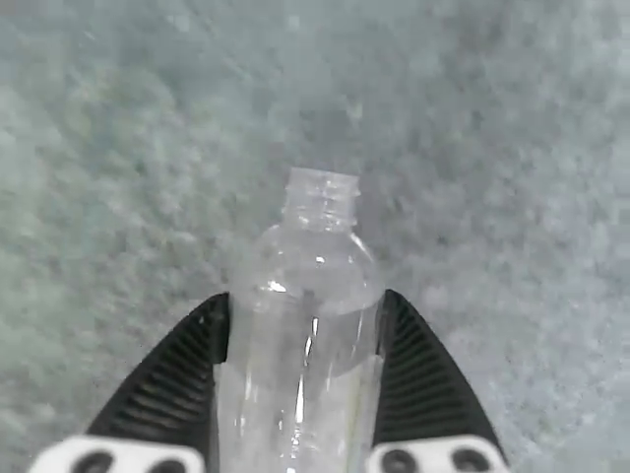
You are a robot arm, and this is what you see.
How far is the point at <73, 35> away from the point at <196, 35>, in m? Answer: 0.032 metres.
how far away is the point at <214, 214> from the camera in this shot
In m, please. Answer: 0.136 metres.
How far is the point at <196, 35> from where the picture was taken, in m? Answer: 0.123 metres.
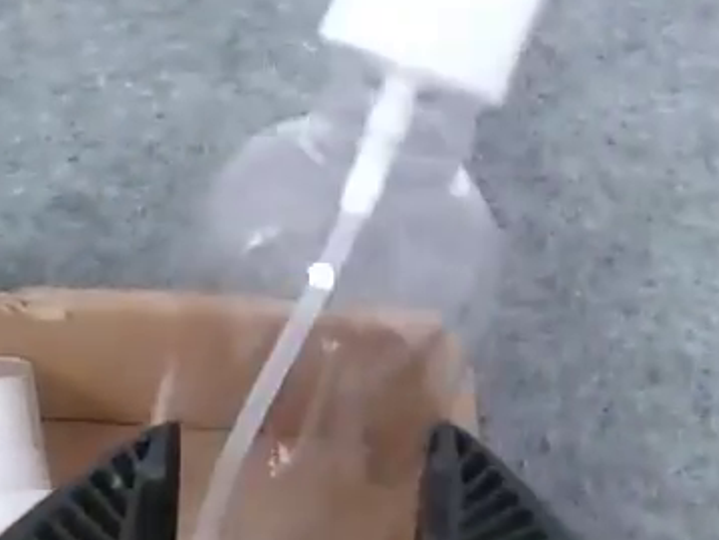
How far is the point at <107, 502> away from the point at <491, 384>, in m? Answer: 0.144 metres.
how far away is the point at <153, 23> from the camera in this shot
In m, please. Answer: 0.314 metres.
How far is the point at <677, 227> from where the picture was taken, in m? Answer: 0.266 metres.
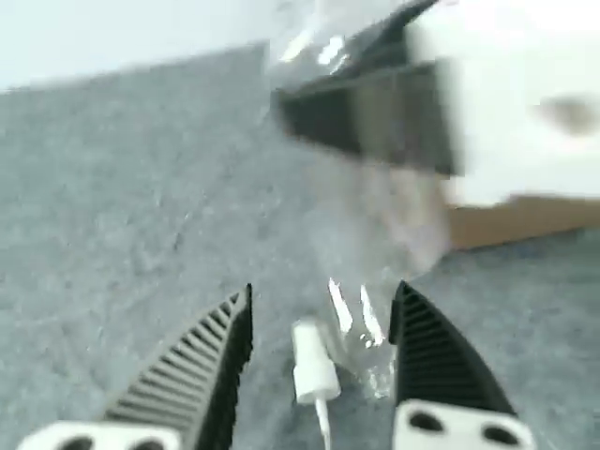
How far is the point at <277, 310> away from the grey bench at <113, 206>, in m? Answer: 0.133 metres.
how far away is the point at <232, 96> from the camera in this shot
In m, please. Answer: 0.344 metres.
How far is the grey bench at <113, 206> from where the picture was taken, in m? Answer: 0.280 metres.
